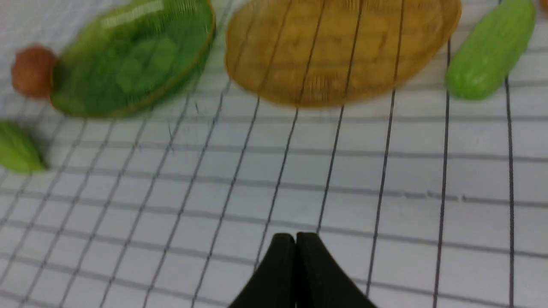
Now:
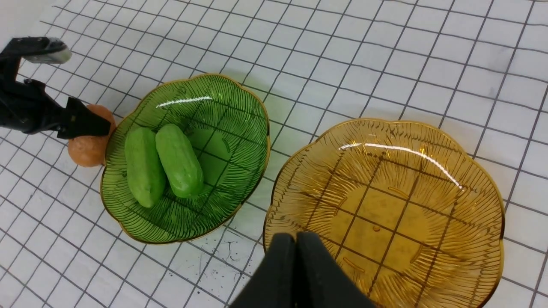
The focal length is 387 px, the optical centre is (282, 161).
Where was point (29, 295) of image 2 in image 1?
out of view
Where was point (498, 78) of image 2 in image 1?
out of view
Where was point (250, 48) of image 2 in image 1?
out of view
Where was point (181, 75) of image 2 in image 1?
out of view
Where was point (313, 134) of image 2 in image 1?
out of view
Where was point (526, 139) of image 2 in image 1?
out of view
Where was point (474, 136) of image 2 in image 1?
out of view
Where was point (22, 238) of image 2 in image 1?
out of view
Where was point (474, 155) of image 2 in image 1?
out of view
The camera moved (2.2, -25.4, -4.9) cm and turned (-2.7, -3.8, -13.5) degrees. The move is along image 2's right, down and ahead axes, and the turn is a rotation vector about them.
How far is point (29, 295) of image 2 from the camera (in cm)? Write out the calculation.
In image 1: out of view, so can't triangulate
Depth by eye ≈ 54.2 cm
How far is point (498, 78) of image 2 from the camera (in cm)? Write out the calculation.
In image 1: out of view, so can't triangulate
Depth by eye ≈ 48.0 cm
